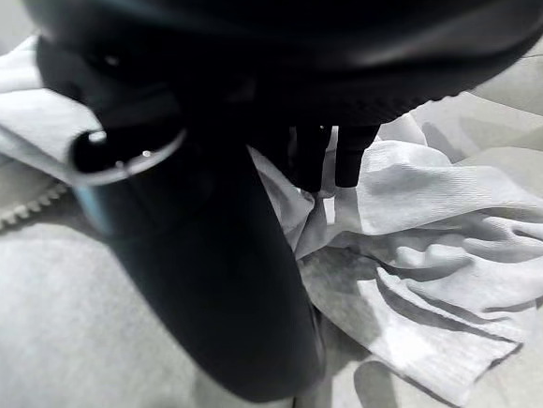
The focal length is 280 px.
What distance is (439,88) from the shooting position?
2.38 inches

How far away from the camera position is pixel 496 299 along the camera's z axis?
147 mm

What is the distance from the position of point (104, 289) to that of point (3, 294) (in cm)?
2.9

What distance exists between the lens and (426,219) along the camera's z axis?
144mm

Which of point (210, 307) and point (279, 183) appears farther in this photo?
point (279, 183)

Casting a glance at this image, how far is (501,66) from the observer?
0.191 feet

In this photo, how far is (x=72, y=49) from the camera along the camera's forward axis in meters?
0.05

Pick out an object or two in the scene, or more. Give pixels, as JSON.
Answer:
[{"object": "crumpled cloth", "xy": [432, 248]}]

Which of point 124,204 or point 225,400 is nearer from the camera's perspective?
point 124,204

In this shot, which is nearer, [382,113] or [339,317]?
[382,113]

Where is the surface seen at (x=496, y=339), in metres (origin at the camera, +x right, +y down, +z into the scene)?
(0.130, 0.078, 0.156)

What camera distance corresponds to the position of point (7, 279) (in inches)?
3.66

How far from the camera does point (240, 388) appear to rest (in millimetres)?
87

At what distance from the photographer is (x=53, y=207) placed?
0.10 m

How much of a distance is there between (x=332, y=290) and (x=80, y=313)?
13.9 centimetres

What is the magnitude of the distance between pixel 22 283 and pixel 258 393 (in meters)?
0.09

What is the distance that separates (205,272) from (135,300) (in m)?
0.07

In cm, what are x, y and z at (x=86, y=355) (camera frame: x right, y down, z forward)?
(-6.4, 5.2, 9.9)
